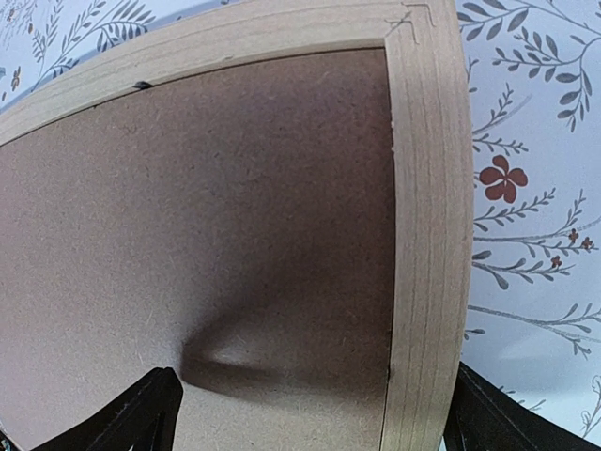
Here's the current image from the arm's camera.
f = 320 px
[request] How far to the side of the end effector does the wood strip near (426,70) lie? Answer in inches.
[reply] right: 1.3 in
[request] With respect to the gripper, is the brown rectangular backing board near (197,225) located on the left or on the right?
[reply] left
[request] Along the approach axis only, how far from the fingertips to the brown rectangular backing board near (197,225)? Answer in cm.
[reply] 3.1 cm
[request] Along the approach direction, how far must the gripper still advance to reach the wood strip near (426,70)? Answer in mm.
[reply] 24 mm
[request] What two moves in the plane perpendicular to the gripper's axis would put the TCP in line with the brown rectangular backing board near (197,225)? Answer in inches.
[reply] left: 1.4 in / up: 1.7 in
